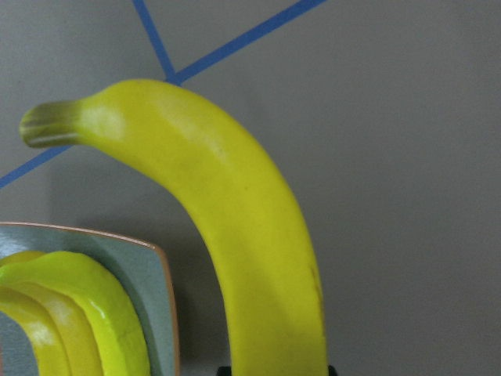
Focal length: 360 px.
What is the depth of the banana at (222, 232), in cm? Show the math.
Physical span ≈ 13.8 cm
Endpoints: (98, 93), (326, 348)
Apparent span = √((326 - 98)² + (348 - 93)²) = 342 px
Distance = focal length × physical span / apparent span = 360 × 13.8 / 342 = 14.5 cm
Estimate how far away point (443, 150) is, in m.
0.251
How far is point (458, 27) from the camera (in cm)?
23.3
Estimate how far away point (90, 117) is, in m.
0.149
